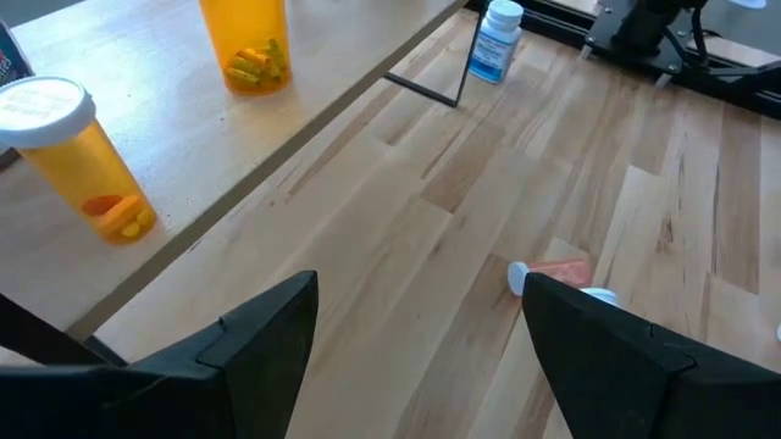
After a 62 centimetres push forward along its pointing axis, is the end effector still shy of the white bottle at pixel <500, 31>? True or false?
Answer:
False
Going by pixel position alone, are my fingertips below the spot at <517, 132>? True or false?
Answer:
True
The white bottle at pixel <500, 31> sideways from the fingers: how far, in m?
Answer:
right 0.112
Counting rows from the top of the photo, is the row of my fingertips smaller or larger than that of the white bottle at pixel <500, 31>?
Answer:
Larger
